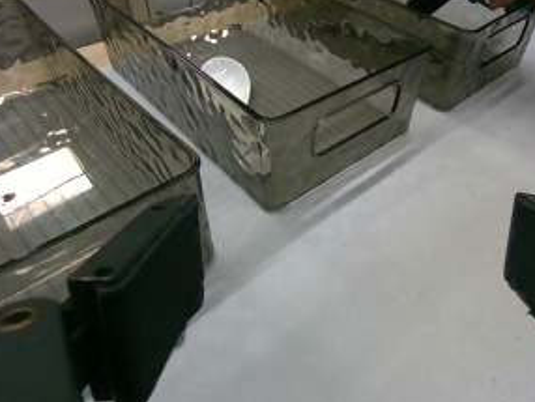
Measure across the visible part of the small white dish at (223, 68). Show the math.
Actual span ≈ 4.6 cm
Opposite edges: (210, 58), (250, 90)
Apparent span = sqrt((250 - 210)^2 + (90 - 58)^2) = 51 px
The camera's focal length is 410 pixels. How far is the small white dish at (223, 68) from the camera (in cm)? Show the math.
Depth = focal length * actual span / apparent span = 410 * 4.6 / 51 = 37.0 cm
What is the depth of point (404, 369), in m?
0.203
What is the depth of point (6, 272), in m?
0.148
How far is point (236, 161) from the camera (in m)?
0.270
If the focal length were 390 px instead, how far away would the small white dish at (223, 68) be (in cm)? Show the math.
Depth = focal length * actual span / apparent span = 390 * 4.6 / 51 = 35.2 cm
